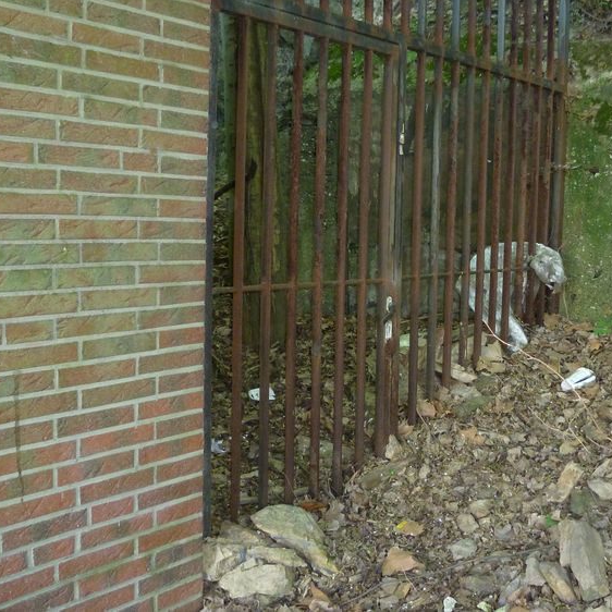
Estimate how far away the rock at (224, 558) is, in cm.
247.0
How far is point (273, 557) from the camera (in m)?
2.459
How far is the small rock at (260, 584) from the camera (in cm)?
238.8
